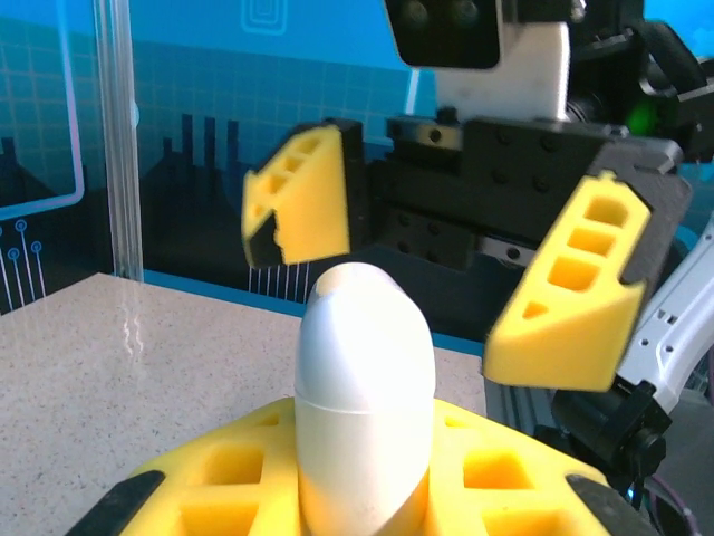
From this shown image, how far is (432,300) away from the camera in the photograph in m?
0.750

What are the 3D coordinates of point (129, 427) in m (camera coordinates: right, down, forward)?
(-0.244, 0.171, 0.462)

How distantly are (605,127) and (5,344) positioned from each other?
711mm

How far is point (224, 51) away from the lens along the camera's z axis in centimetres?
69.5

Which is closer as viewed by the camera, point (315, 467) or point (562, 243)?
point (315, 467)

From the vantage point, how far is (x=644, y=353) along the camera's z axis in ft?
1.234

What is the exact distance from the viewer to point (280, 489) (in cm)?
5.9

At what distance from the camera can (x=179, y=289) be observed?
32.48 inches

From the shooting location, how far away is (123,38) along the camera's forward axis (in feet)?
2.327

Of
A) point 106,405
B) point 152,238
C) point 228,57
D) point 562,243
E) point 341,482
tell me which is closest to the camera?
point 341,482

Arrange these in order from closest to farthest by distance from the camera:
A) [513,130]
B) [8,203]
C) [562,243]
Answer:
[562,243], [513,130], [8,203]

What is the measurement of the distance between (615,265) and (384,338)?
7.5cm

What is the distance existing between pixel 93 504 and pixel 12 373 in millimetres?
247

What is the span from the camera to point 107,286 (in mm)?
762

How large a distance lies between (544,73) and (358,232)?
0.333 feet

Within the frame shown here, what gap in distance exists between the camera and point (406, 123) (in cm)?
19.1

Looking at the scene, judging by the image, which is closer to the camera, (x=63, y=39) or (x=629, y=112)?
(x=629, y=112)

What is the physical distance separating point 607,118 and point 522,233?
0.356ft

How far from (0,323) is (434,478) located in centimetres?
76.3

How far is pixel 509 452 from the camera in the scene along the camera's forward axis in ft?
0.220

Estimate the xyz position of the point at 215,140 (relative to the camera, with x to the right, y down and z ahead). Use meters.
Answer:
(-0.243, -0.219, 0.746)

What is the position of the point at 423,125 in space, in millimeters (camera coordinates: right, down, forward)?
(28, -61, 186)

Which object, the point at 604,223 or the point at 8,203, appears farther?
the point at 8,203
